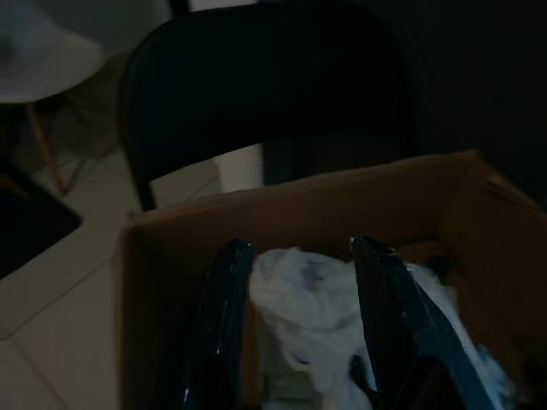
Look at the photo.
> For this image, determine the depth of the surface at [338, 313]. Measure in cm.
35.6 cm.
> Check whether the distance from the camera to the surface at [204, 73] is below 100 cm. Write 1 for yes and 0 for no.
1
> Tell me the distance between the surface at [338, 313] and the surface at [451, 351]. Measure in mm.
305 mm.
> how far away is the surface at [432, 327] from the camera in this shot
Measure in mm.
69 mm.
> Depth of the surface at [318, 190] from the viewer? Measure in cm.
44.0 cm.
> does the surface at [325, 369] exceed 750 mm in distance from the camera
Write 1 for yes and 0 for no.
0
